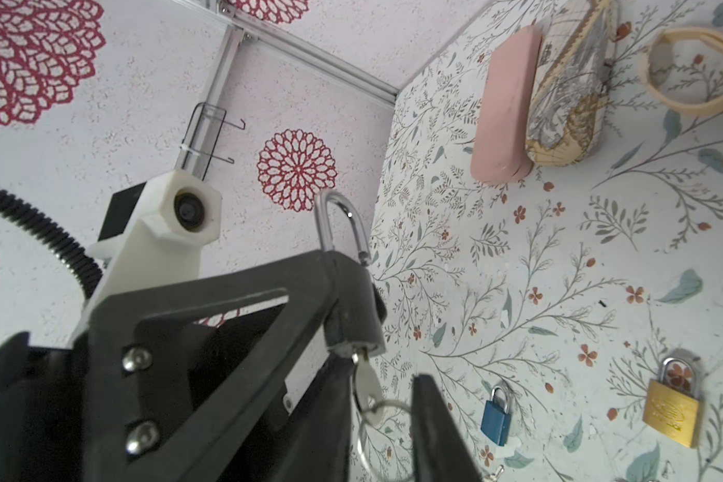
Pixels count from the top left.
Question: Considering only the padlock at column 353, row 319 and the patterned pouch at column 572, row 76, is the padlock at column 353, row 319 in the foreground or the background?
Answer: The foreground

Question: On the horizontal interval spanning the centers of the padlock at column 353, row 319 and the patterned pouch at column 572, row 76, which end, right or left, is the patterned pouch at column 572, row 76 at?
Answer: Right

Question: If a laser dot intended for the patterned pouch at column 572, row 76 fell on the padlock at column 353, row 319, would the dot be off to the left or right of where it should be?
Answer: Left

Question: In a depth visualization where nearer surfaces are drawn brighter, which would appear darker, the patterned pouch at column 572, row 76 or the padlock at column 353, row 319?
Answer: The patterned pouch

